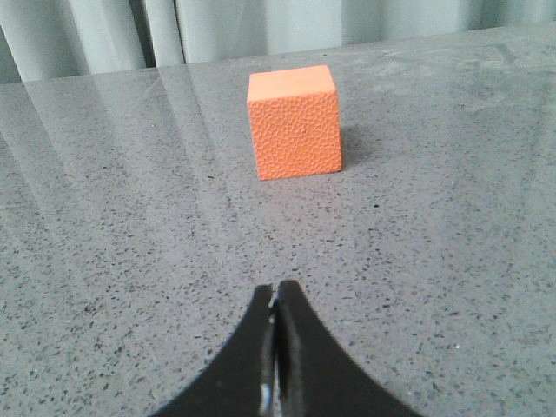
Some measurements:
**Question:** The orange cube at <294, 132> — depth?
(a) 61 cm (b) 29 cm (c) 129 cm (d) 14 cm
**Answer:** (b) 29 cm

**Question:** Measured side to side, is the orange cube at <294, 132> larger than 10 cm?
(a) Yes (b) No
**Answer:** (b) No

